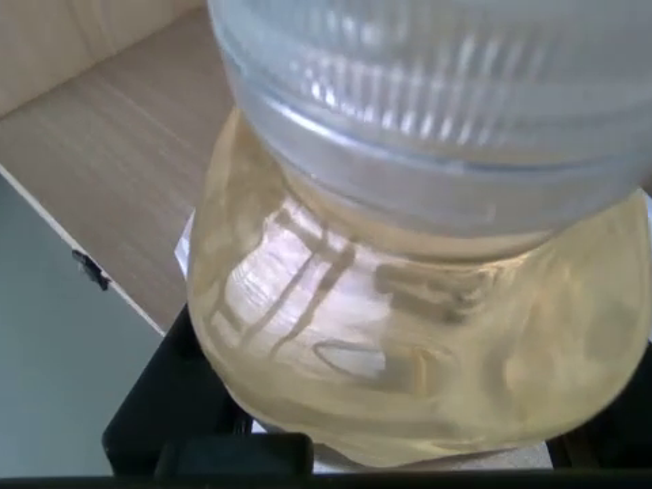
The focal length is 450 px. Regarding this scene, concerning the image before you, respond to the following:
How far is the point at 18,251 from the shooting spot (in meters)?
1.261

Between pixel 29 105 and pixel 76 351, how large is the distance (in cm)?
80.4

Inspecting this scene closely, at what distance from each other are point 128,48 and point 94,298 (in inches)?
33.63

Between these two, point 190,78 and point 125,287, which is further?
point 190,78

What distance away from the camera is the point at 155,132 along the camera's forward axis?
0.437m

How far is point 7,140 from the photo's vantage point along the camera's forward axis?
44.1 centimetres

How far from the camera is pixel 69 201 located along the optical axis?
0.391 meters

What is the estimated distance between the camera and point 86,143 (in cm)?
43.2

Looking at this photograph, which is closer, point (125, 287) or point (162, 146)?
point (125, 287)

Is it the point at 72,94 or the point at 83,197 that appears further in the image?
the point at 72,94

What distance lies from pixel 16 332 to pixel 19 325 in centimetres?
1.8

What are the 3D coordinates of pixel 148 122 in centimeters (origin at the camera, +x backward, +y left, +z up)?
(-44.5, 17.5, 12.0)

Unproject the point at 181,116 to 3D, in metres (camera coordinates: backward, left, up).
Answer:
(-0.448, 0.144, 0.128)

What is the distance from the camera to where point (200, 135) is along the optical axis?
431 mm

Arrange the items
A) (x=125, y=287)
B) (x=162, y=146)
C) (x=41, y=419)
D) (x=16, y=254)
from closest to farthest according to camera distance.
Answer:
(x=125, y=287) → (x=162, y=146) → (x=41, y=419) → (x=16, y=254)

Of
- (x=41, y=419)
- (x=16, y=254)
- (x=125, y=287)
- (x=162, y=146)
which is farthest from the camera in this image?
(x=16, y=254)

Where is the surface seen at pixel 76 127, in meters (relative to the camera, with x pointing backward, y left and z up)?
(-0.446, 0.246, 0.116)

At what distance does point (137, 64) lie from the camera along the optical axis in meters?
0.500

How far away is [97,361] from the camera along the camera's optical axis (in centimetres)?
108.0

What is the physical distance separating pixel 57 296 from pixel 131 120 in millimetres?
938

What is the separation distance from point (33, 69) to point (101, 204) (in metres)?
0.187

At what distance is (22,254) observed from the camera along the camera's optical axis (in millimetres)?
1258

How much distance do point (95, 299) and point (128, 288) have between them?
964 millimetres
